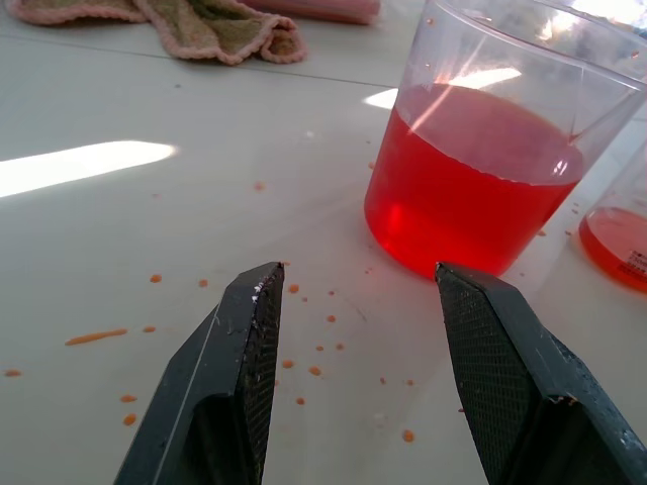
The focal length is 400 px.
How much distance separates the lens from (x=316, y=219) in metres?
0.206

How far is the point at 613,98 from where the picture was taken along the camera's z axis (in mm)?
128

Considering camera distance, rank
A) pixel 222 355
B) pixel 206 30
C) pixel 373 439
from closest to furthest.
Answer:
pixel 222 355
pixel 373 439
pixel 206 30

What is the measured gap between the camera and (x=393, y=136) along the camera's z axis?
176 mm

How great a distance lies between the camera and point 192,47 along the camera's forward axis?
0.989ft

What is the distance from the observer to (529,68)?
126 mm

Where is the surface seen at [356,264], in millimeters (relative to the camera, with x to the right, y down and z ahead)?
(16, 10, 188)

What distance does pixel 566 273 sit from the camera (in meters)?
0.224

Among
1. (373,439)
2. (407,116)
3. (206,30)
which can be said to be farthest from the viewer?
(206,30)

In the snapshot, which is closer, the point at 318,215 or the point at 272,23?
the point at 318,215

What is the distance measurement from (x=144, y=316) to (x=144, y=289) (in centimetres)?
1.3

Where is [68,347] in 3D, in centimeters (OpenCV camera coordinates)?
(-8.3, 3.5, 13.1)

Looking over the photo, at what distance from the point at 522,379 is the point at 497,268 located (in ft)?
0.449

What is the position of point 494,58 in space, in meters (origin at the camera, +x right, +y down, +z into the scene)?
(0.057, -0.061, 0.129)

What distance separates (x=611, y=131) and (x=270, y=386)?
0.486 ft

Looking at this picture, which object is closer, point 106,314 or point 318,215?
point 106,314

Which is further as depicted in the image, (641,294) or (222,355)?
(641,294)

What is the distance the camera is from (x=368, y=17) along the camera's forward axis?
45.0cm

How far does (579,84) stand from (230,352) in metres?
0.130

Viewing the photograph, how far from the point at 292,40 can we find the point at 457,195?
0.267m

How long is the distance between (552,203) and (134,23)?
351 mm

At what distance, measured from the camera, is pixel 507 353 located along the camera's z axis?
6.6cm

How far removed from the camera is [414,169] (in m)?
0.167
